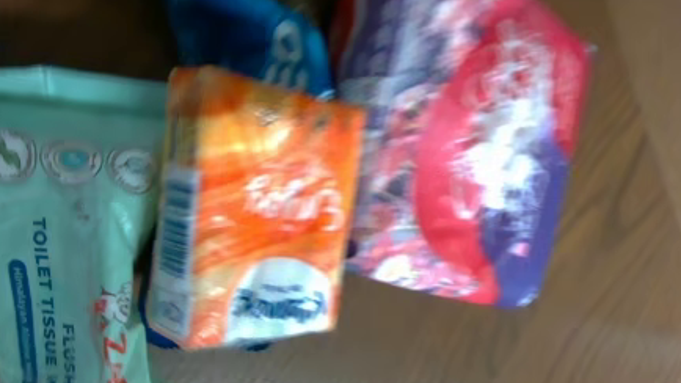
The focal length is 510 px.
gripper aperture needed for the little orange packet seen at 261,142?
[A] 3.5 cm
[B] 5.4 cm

B

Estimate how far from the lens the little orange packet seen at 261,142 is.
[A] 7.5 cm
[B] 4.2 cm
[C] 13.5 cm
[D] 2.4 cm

C

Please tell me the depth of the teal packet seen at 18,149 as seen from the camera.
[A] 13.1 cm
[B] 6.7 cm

A

